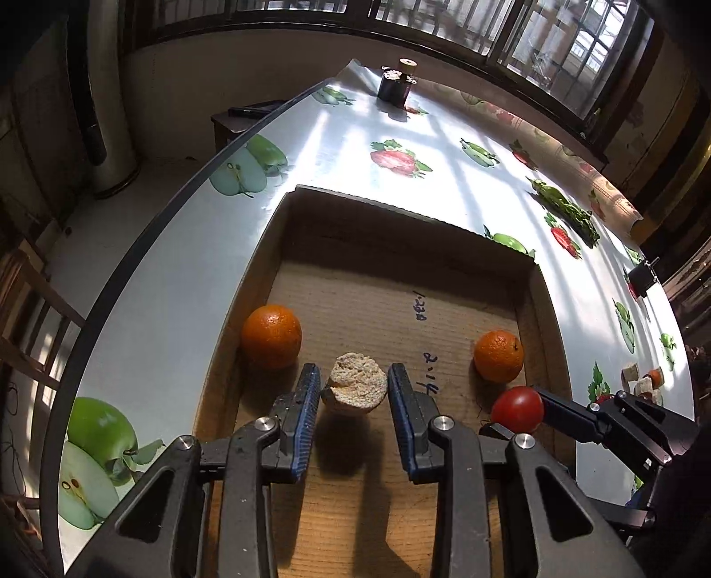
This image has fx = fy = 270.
**Question:** Tell me the distance from the viewpoint to the point at (148,221).
**Answer:** 1046 millimetres

**Question:** For this image, determine the depth of the point at (243,228).
**Answer:** 179 millimetres

**Question:** Give the depth of the point at (489,464) relative to the camera.
**Answer:** 62 millimetres

**Question:** In terms of distance to the camera, which is greater: the point at (407,143) or the point at (246,477)?
**Answer:** the point at (407,143)

**Question:** Please tell me the depth of the point at (151,445) as seen from the camera.
**Answer:** 98 millimetres

